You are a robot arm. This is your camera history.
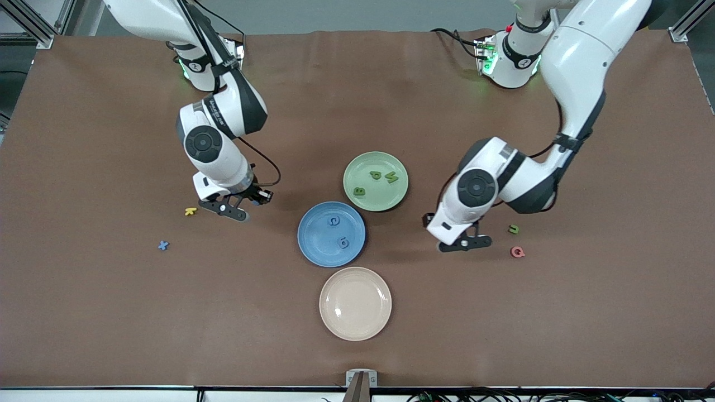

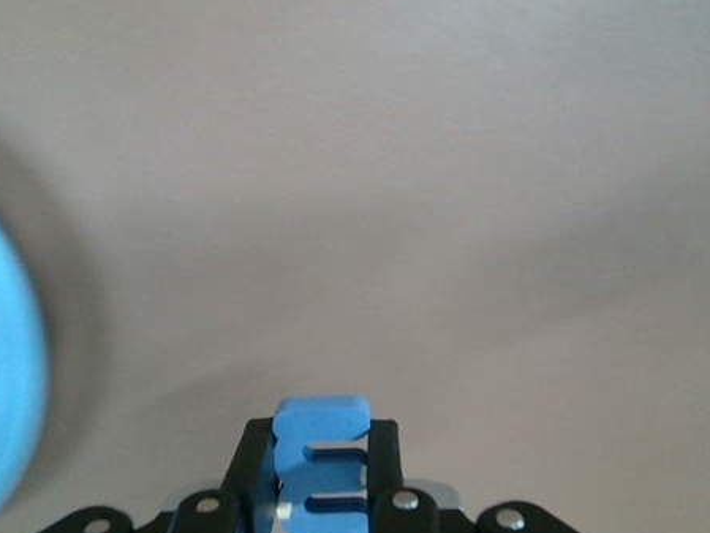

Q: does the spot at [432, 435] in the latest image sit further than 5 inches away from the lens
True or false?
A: true
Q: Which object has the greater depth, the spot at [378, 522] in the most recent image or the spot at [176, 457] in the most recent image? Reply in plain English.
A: The spot at [176, 457] in the most recent image, I'd say.
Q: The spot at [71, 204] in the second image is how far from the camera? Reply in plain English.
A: The spot at [71, 204] in the second image sits about 9.7 inches away.
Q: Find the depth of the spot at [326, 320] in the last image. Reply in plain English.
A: Approximately 10.2 inches.
